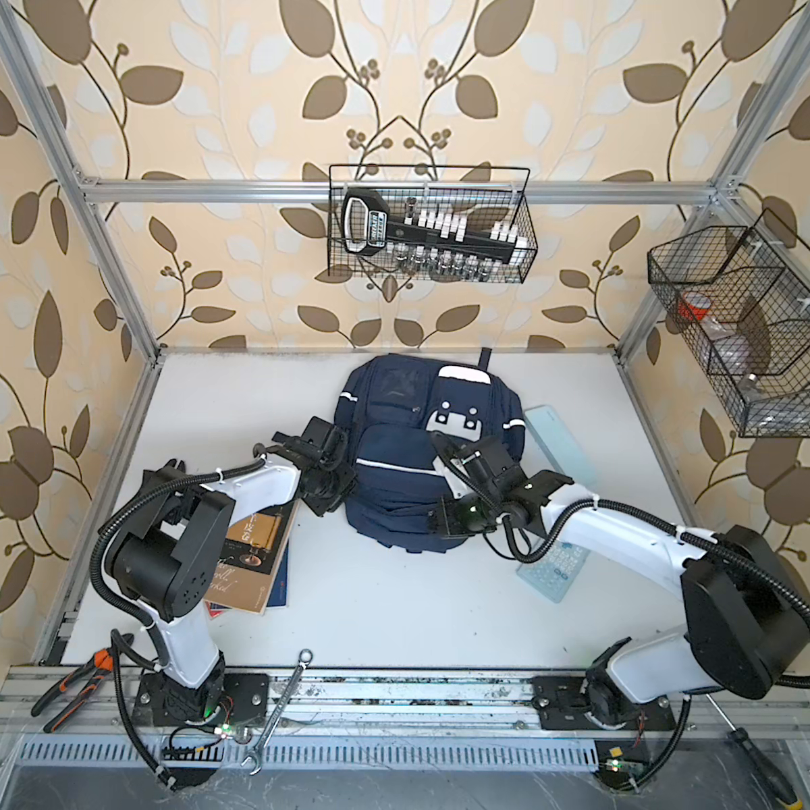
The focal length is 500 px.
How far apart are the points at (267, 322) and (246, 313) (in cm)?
5.3
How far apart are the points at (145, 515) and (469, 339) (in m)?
0.919
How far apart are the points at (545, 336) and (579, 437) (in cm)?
28.9
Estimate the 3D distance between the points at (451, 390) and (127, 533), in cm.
74.5
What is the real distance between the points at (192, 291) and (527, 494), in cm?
86.2
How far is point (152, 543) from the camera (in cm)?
50.3
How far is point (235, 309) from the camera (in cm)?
118.4
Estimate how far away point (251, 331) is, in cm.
121.8
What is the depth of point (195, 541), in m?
0.487
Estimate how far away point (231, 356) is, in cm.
123.5
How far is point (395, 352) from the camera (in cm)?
124.4
